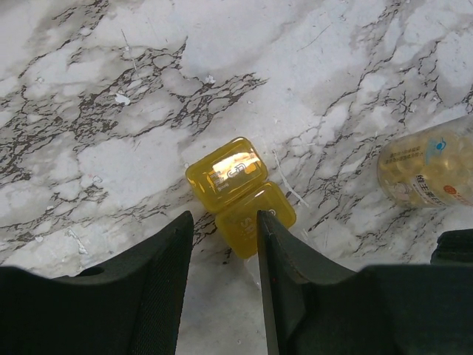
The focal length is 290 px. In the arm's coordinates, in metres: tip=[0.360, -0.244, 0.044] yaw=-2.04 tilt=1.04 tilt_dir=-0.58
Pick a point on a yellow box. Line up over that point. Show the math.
Yellow box: at (226, 174)
Where the gripper would land: (224, 217)
Offset right in the image ~ 0.000 m
Offset up in the image ~ 0.022 m
Image right, in the arm's axes = (cos(yaw), sin(yaw)) = (cos(-2.04), sin(-2.04)) = (-0.452, -0.892)
Image up, in the arm's axes = (-sin(yaw), cos(yaw)) = (0.892, -0.452)
Move = offset right * image right + offset up * image up = 0.000 * (-0.452, -0.892) + 0.022 * (0.892, -0.452) = (0.020, -0.010) m
Goal = tip + move = (0.360, -0.244) + (0.020, -0.010) = (0.380, -0.254) m
Length of the move = sqrt(0.020**2 + (-0.010)**2) = 0.022 m
Already lined up (within 0.02 m)? 0.022 >= 0.02, so no
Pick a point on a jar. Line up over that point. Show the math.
Jar: at (429, 170)
Where the gripper would land: (224, 217)
Offset right in the image ~ 0.111 m
Offset up in the image ~ 0.026 m
Image right, in the arm's axes = (cos(yaw), sin(yaw)) = (cos(-2.04), sin(-2.04)) = (-0.452, -0.892)
Image up, in the arm's axes = (-sin(yaw), cos(yaw)) = (0.892, -0.452)
Move = offset right * image right + offset up * image up = 0.111 * (-0.452, -0.892) + 0.026 * (0.892, -0.452) = (-0.027, -0.111) m
Goal = tip + move = (0.360, -0.244) + (-0.027, -0.111) = (0.333, -0.355) m
Length of the move = sqrt((-0.027)**2 + (-0.111)**2) = 0.114 m
Already lined up (within 0.02 m)? 0.114 >= 0.02, so no
